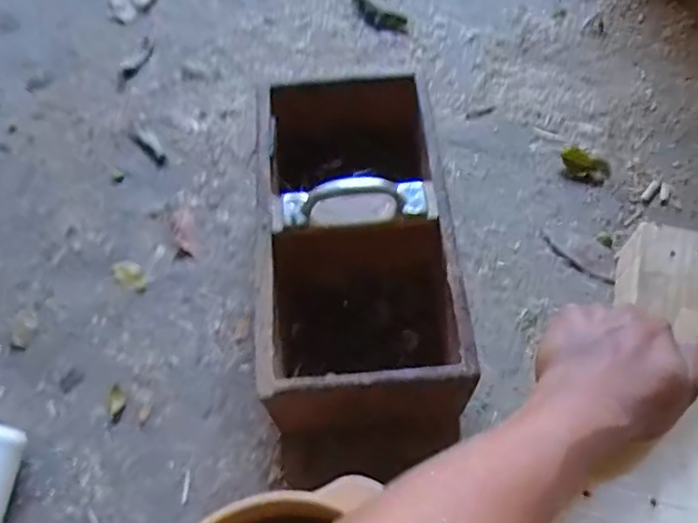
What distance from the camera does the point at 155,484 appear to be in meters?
0.573

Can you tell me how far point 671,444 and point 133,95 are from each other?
754mm

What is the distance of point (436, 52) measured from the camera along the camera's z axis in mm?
838

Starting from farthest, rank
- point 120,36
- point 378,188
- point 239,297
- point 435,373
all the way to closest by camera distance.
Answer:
1. point 120,36
2. point 239,297
3. point 378,188
4. point 435,373

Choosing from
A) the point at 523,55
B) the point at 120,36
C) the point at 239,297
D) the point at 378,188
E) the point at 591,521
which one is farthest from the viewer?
the point at 120,36

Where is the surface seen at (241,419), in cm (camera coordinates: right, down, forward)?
(-10.4, 15.4, 60.2)

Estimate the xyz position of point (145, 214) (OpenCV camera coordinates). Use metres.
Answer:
(-0.242, -0.056, 0.739)

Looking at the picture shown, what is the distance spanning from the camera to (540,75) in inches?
31.70

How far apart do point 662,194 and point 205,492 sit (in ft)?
1.929

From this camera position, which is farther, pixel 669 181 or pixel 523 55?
pixel 523 55

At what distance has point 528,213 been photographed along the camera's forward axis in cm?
70.2

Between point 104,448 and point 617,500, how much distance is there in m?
0.454

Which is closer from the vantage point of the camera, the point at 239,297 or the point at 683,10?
the point at 239,297

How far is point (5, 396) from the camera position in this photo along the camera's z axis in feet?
2.088

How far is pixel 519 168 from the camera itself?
73.4cm

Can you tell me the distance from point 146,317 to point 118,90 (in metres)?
0.363

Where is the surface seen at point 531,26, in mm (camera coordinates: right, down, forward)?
(250, -321, 844)

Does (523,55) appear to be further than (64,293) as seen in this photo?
Yes

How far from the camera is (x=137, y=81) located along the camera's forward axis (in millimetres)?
855

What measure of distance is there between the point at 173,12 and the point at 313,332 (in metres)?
0.592

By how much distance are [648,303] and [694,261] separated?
0.241 ft

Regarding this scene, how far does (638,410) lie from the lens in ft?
1.213

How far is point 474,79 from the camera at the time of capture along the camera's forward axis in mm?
806
